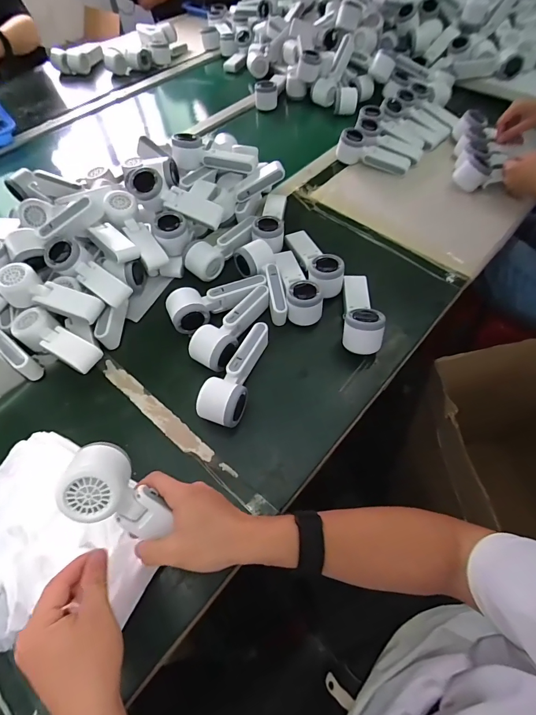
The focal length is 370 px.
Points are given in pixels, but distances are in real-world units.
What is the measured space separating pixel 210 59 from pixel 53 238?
104.2 centimetres

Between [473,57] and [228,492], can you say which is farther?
[473,57]

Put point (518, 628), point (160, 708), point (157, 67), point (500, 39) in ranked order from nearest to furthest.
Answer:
point (518, 628) < point (160, 708) < point (500, 39) < point (157, 67)

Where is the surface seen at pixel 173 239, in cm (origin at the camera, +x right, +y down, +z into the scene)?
(-16.2, -20.3, 62.9)

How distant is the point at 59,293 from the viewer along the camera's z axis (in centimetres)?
56.2

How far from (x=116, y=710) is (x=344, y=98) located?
1157 mm

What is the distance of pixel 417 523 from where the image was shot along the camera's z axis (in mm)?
365

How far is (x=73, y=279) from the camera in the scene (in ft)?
1.930

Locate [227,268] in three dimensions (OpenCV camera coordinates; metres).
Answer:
(-0.073, -0.161, 0.661)

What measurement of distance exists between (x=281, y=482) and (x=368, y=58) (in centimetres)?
106.9

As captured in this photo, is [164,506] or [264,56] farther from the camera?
[264,56]

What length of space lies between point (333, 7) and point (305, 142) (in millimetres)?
340

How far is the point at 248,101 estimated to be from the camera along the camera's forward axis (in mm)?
980

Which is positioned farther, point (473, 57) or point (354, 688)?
point (473, 57)

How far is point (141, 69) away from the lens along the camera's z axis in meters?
1.139

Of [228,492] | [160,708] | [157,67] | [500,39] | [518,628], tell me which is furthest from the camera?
[157,67]

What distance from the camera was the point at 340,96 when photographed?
91.8 cm

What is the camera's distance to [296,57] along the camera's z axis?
40.12 inches

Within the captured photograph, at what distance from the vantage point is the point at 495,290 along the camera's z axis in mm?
821

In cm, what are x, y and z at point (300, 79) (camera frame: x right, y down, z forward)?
(8.5, -73.9, 97.7)

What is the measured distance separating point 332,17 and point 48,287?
1035mm

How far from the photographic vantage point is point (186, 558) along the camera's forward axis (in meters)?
0.335

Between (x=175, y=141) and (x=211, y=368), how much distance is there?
1.518ft
